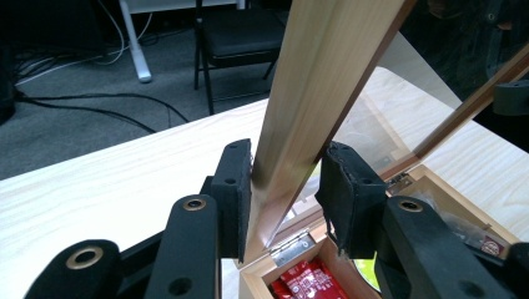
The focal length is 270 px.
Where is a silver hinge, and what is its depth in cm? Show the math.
Position in the image: (292, 247)
Edge pixels: (273, 260), (310, 236)
Apparent size = √((310 − 273)² + (260 − 236)²) = 44 px
Actual size ≈ 3.7 cm
Distance from the camera = focal length × actual size ÷ apparent size = 270 × 3.7 ÷ 44 = 22.7 cm
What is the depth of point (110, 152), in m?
0.371
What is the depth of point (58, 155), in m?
1.154
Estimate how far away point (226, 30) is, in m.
1.157
